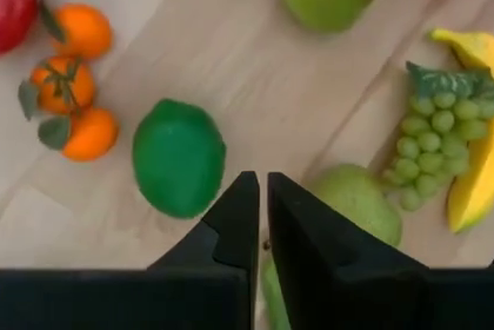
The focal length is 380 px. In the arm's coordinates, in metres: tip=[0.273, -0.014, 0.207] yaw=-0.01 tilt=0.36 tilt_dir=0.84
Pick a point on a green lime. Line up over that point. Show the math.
Green lime: at (178, 156)
Spot straight below the gripper: (184, 130)
Offset right in the image: about -0.005 m
Offset up in the image: about -0.016 m
Image right, in the arm's axes = (cos(yaw), sin(yaw)) = (cos(-0.01), sin(-0.01)) = (1.000, -0.010)
Image up, in the arm's axes = (-sin(yaw), cos(yaw)) = (0.010, 1.000)
Move = offset right * image right + offset up * image up = -0.005 * (1.000, -0.010) + (-0.016) * (0.010, 1.000) = (-0.005, -0.016) m
Target = tip + move = (0.273, -0.014) + (-0.005, -0.016) = (0.268, -0.030) m
Distance to move = sqrt((-0.005)^2 + (-0.016)^2) = 0.017 m
Lined up already (within 0.02 m)? 0.017 < 0.02, so yes
